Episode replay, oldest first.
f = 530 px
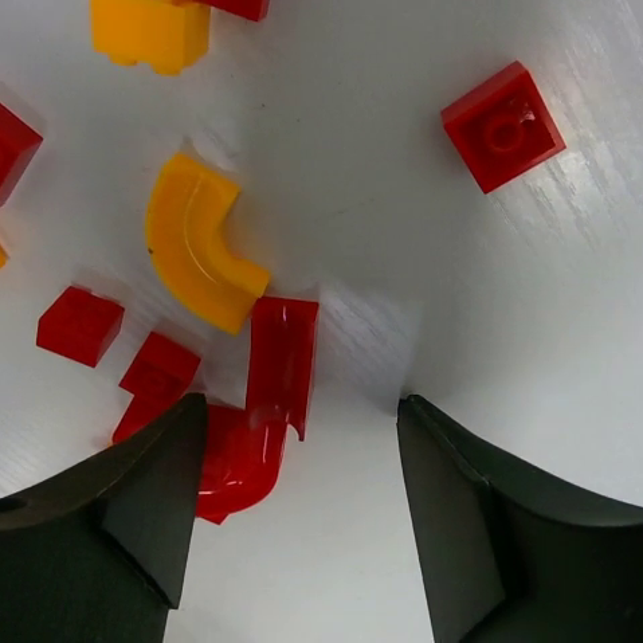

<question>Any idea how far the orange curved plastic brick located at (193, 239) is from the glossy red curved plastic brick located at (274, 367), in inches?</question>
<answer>1.6 inches</answer>
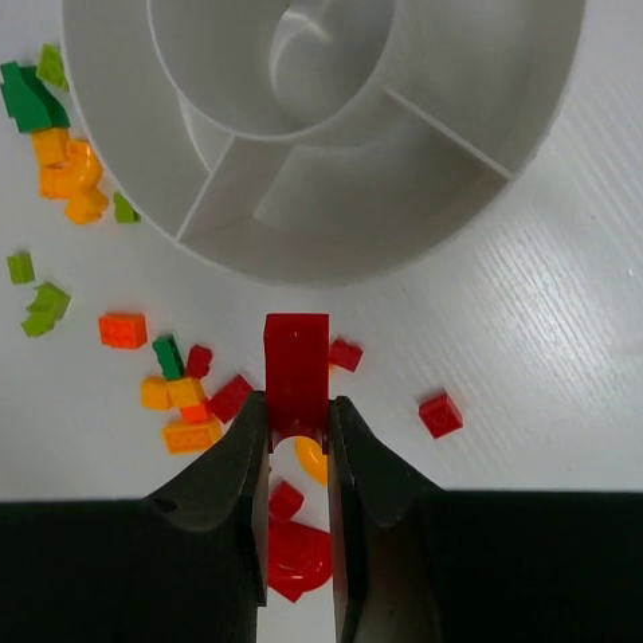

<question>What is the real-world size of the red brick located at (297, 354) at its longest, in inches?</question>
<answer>1.3 inches</answer>
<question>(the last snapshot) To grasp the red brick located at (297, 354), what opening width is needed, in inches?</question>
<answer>0.6 inches</answer>
